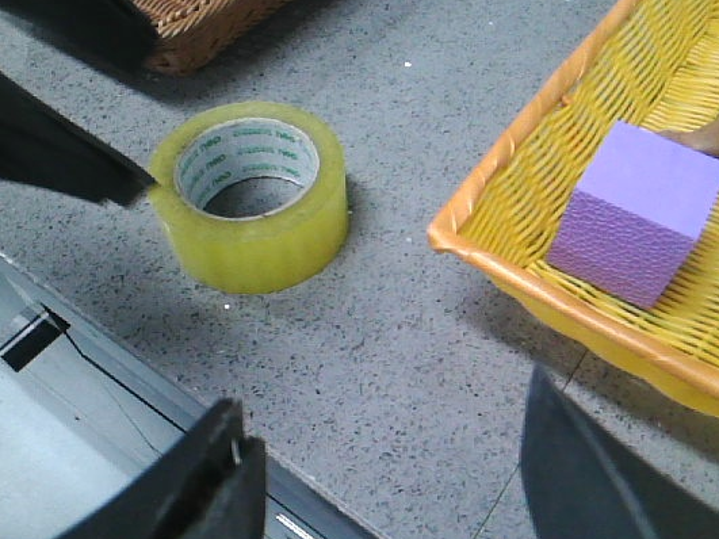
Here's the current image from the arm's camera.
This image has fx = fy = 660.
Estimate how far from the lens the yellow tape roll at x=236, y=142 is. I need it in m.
0.409 m
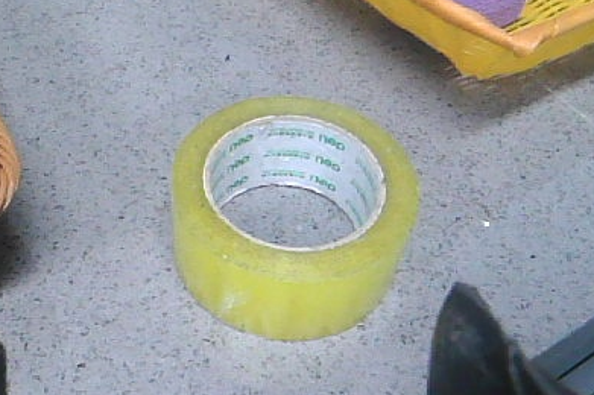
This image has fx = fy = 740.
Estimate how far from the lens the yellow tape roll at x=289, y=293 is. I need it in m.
0.304 m
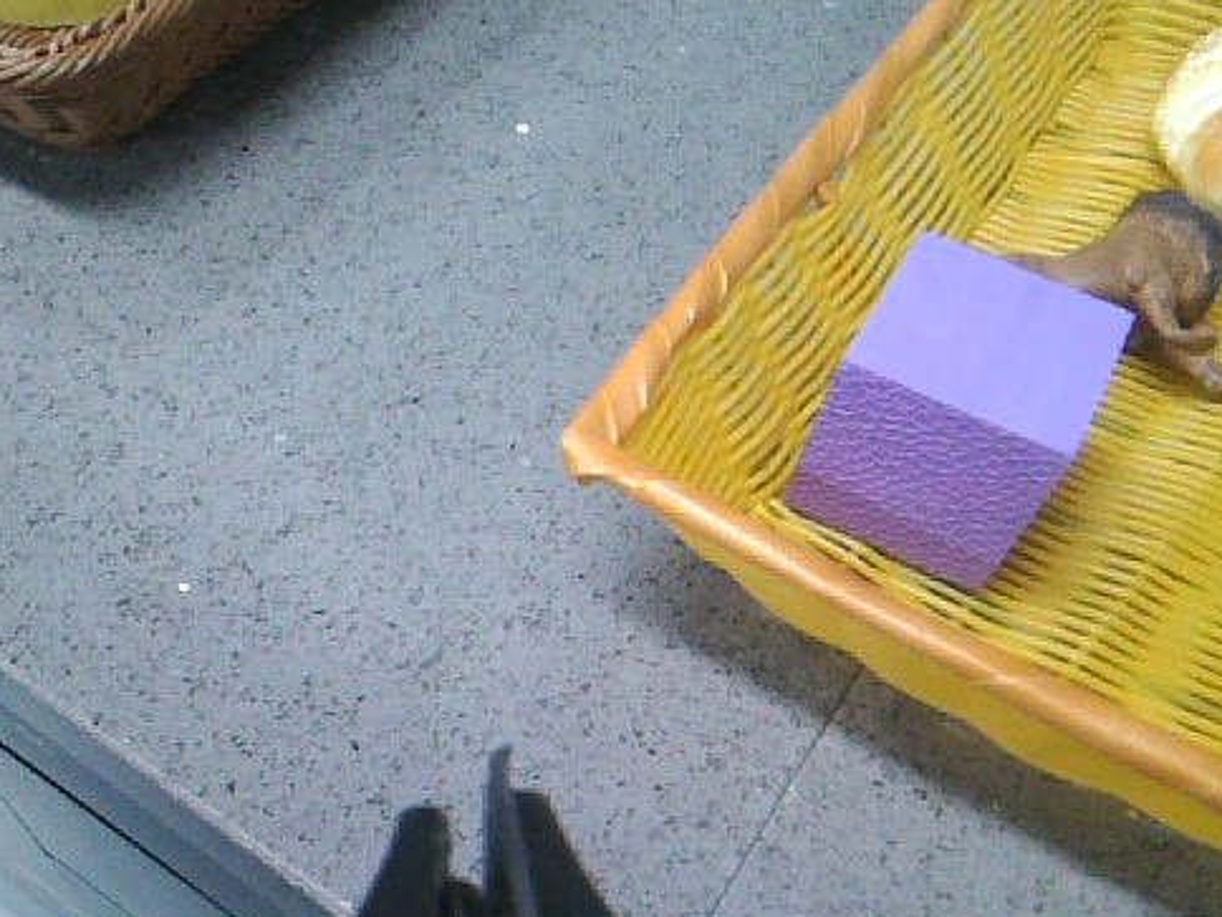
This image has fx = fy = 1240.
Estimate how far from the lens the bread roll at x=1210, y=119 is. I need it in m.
0.419 m
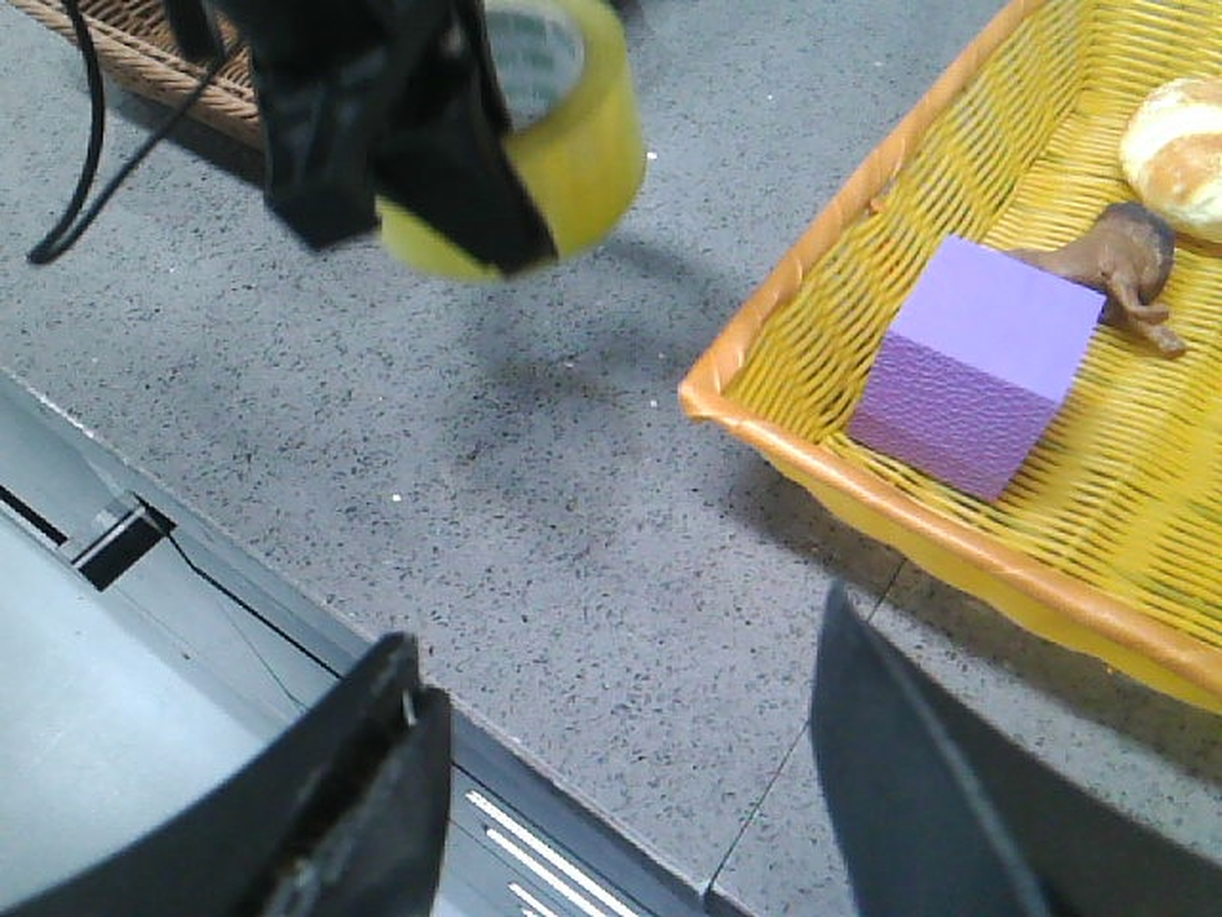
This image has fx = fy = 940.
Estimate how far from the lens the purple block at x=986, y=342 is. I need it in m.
0.316 m
